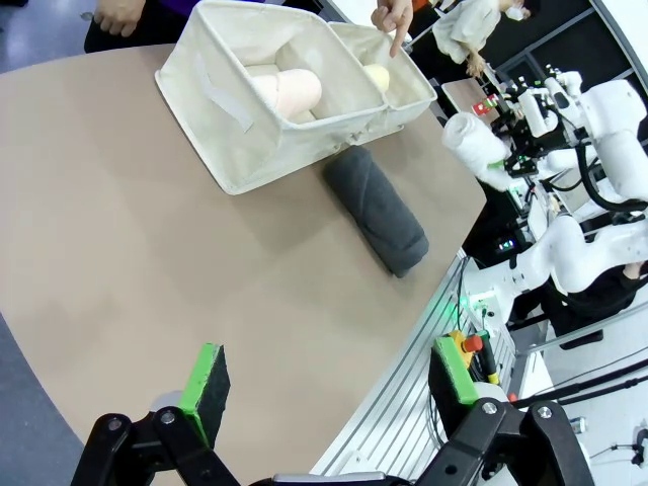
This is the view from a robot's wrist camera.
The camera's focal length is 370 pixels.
**Tell me the distance from the viewpoint to pixel x=321, y=109. Answer in cm. Tell me briefly.**
Roughly 61.8cm.

**Tell me the distance from the viewpoint to the peach towel at x=294, y=90. Answer in cm. Tell me briefly.**
Roughly 50.5cm.

**Tell me the distance from the viewpoint to pixel x=250, y=130. Answer in cm. Tell me briefly.**
Roughly 39.2cm.

**Tell me the distance from the viewpoint to pixel x=26, y=310. Answer in cm. Tell me briefly.**
Roughly 24.5cm.

